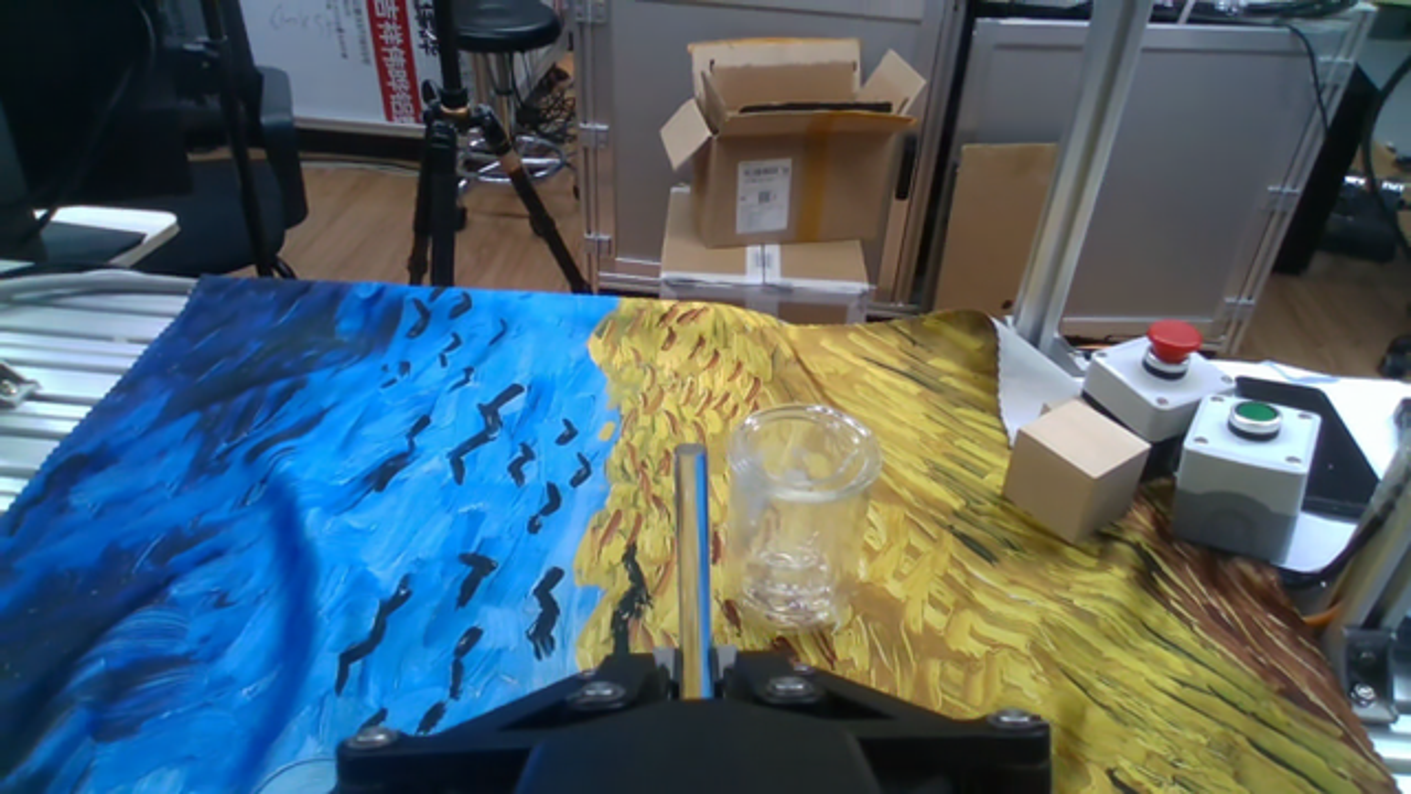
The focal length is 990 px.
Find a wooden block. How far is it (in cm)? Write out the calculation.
Pixel: (1081, 455)
Edge pixels: (1016, 435), (1129, 505)
Span in pixels = sqrt((1129 - 1016)^2 + (505 - 435)^2) = 133 px
True span ≈ 8.9 cm
Depth = focal length * true span / span in pixels = 990 * 8.9 / 133 = 66.2 cm
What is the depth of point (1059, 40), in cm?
181.4
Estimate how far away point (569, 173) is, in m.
3.021
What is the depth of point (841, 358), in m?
0.803
